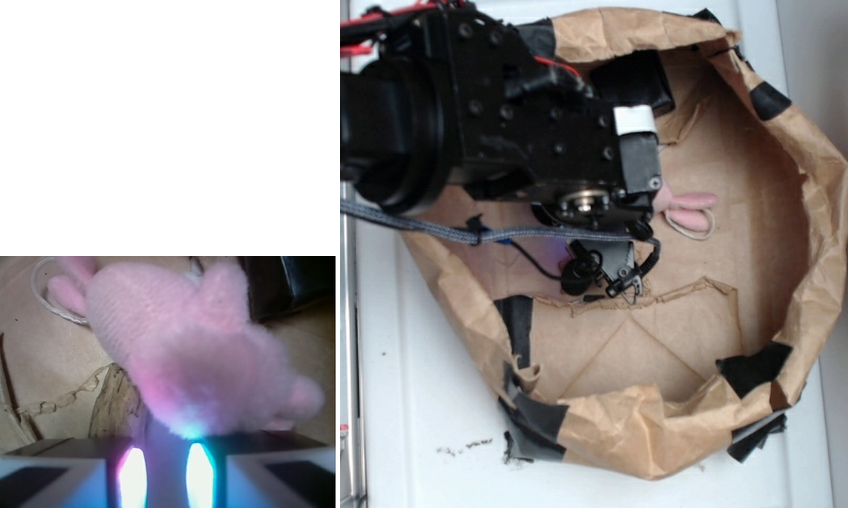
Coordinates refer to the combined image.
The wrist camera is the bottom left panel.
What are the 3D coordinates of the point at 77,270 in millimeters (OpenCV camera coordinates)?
(-35, -49, 70)

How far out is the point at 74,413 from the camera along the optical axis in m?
0.080

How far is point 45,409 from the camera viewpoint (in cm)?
7.9

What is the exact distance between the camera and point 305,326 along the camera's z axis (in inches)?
3.15

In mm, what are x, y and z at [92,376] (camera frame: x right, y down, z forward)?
(-31, -4, 80)

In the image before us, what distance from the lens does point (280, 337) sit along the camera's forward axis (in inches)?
3.16

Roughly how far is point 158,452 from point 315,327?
10.0 centimetres

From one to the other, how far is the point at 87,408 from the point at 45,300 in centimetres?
5.5

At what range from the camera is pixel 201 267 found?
0.077 meters

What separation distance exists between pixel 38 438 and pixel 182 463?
0.228ft

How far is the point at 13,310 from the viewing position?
3.01 inches

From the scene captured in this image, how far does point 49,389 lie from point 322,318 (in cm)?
14.1

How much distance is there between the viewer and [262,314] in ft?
0.221

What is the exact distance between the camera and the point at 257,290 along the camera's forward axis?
6.6cm
